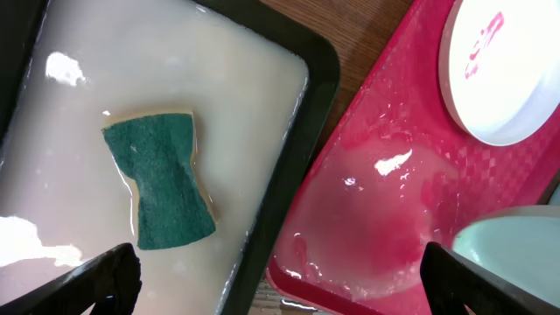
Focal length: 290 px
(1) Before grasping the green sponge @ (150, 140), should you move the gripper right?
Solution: No
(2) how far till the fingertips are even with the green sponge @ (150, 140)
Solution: 93 millimetres in the pointing direction.
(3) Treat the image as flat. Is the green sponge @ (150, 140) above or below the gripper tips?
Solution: In the image, the green sponge @ (150, 140) is above the gripper tips.
